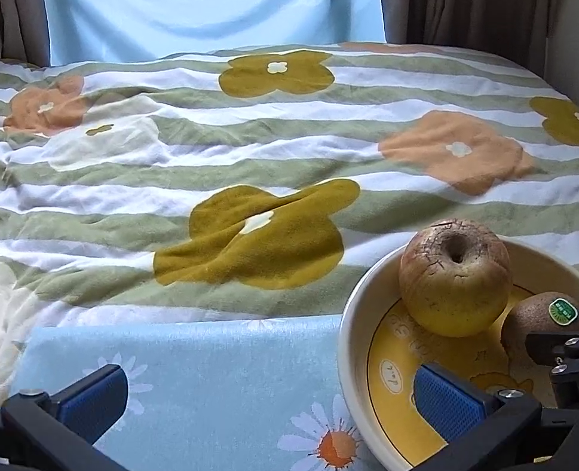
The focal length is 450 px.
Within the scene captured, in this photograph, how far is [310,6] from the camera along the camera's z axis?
1.338 meters

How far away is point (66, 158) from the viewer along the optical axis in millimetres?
800

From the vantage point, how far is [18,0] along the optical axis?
1.085 metres

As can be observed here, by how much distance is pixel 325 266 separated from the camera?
560 mm

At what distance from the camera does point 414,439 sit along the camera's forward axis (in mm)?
221

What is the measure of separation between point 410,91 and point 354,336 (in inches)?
32.02

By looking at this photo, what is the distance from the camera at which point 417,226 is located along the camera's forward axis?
0.620 m

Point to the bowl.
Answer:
(352, 331)

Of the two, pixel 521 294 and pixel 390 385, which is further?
pixel 521 294

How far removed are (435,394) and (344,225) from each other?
1.593 ft

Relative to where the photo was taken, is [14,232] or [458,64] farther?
[458,64]

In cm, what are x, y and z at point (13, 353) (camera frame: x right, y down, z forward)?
(-35.5, 14.7, 48.0)

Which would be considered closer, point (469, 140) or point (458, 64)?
point (469, 140)

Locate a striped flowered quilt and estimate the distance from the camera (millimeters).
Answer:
[158,187], 722 millimeters

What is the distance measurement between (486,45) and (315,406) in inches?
55.37

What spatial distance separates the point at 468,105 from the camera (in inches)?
35.65

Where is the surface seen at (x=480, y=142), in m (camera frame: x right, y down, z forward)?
(0.360, -0.178, 0.774)

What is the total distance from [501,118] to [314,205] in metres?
0.534

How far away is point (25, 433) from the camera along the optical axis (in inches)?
2.84
